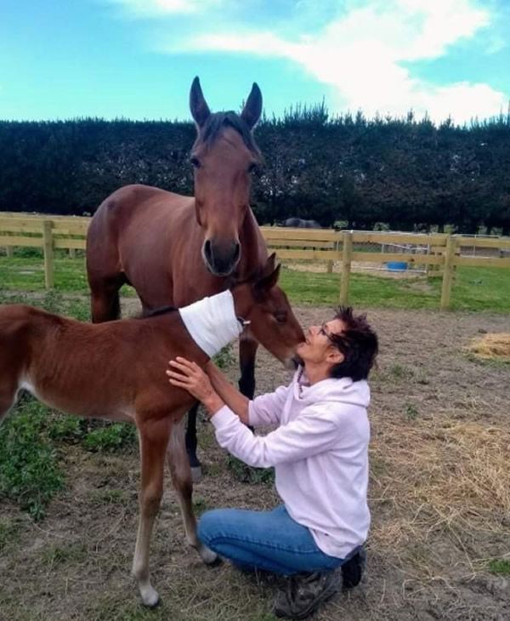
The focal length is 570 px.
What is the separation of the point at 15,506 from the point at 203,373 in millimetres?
1473

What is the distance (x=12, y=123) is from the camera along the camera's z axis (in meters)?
23.2

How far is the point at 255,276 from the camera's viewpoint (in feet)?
8.38

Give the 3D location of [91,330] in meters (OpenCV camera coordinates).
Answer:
(-0.76, 0.09, 2.63)

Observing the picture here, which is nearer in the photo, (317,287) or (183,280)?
(183,280)

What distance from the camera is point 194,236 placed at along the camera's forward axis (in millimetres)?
3684

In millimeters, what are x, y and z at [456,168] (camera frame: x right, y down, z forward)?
(8426, -5942, 23656)

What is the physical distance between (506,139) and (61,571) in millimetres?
25343

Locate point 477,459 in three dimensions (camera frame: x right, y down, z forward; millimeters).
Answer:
(1504, 1009, 3834)

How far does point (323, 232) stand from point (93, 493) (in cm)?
853

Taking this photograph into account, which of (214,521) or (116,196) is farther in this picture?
(116,196)

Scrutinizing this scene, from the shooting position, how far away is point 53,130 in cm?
2339

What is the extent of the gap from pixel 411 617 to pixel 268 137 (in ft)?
77.2

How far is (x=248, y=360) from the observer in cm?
403

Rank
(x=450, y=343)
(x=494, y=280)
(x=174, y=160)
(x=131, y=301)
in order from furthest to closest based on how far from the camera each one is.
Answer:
(x=174, y=160) > (x=494, y=280) > (x=131, y=301) > (x=450, y=343)

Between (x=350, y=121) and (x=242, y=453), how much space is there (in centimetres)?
2439

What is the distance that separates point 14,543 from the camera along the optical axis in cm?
275

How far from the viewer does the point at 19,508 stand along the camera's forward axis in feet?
9.95

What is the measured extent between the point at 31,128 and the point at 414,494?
2395cm

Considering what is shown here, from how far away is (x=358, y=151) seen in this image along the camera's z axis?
24.2m

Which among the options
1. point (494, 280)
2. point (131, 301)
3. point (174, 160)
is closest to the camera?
point (131, 301)

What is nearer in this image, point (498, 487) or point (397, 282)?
point (498, 487)

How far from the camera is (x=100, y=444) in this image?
3754 millimetres
